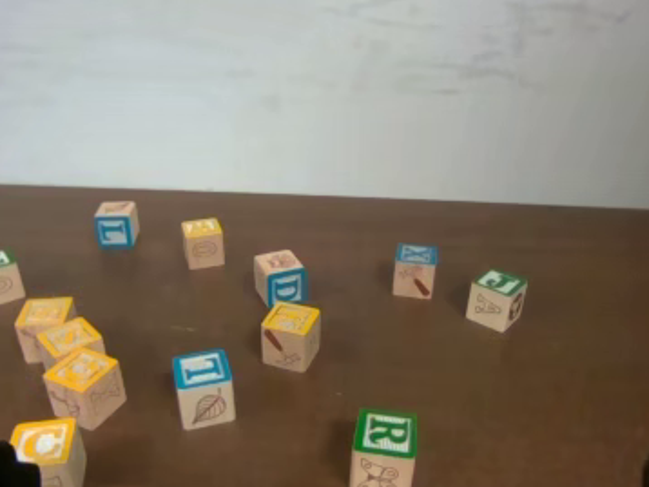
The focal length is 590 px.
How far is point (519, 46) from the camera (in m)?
0.553
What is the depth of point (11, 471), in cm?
8.6
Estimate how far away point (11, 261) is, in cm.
44.4
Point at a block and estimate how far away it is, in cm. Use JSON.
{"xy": [385, 429], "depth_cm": 29.4}
